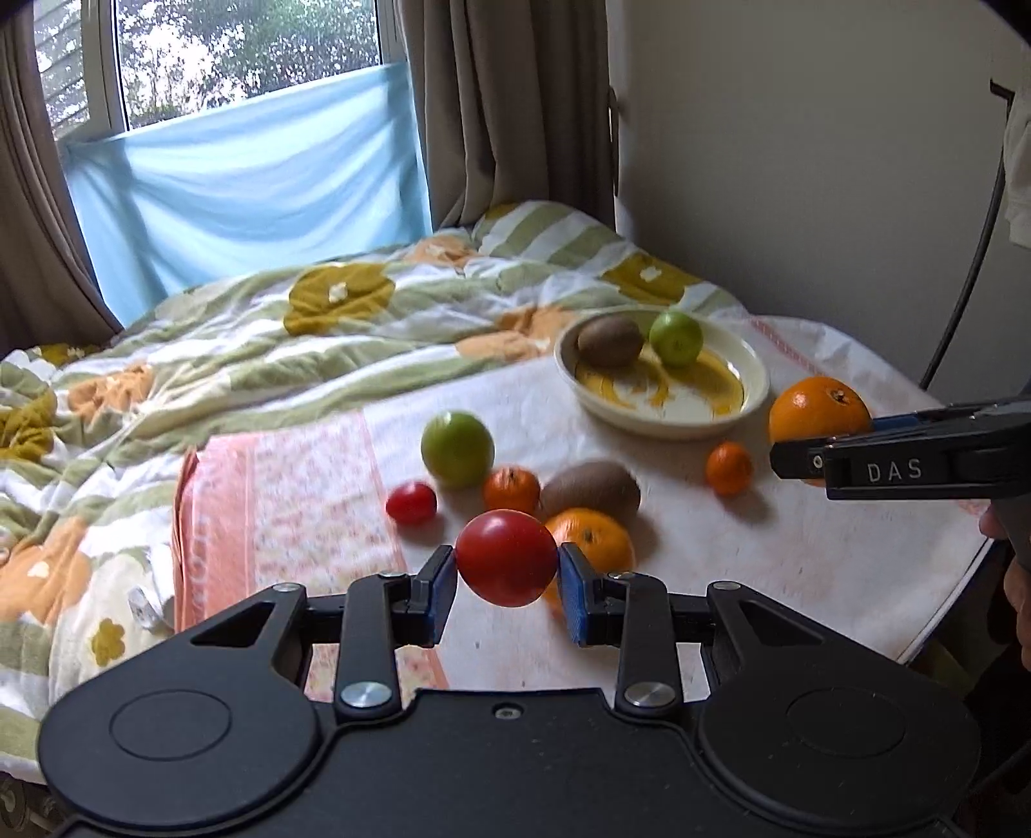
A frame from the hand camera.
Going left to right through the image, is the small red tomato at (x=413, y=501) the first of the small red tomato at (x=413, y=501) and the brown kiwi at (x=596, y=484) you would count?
yes
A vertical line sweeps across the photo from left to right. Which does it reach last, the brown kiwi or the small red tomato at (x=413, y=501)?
the brown kiwi
